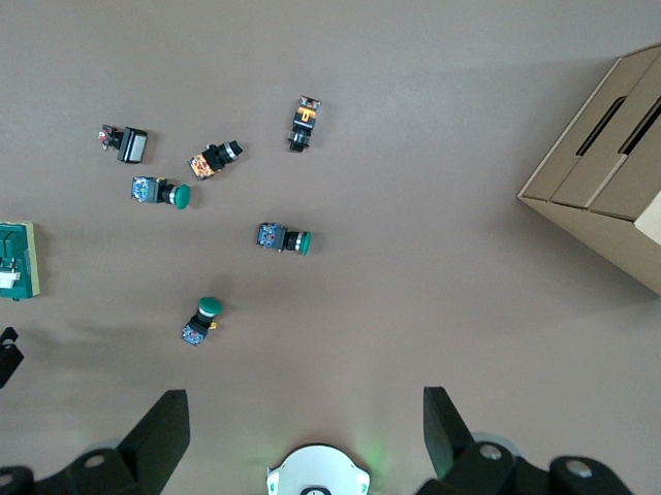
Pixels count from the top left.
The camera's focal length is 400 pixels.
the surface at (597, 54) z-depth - 22.7 in
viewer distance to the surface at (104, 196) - 24.5 in
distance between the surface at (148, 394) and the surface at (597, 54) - 35.7 in
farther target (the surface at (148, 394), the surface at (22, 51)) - the surface at (148, 394)
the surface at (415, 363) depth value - 27.2 in
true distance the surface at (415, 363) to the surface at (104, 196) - 22.8 in
